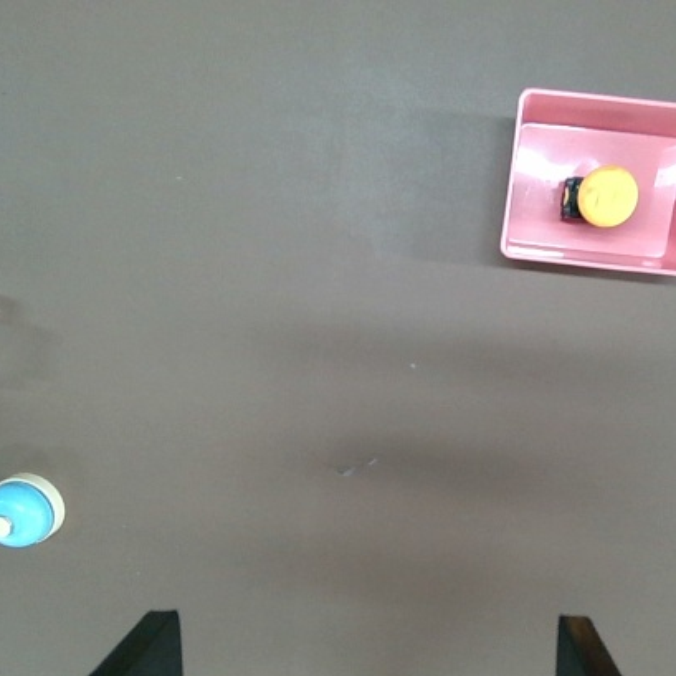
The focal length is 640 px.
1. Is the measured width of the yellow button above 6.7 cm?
No
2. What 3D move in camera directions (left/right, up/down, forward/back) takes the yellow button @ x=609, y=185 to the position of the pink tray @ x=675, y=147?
7.1 cm right, then 5.2 cm up, then 6.9 cm forward
